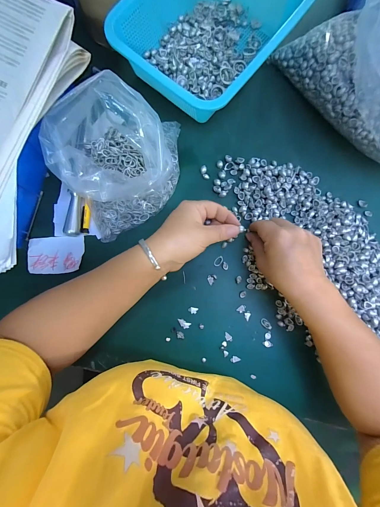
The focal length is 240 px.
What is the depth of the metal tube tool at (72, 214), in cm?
33.4
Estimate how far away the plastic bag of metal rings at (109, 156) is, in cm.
30.9
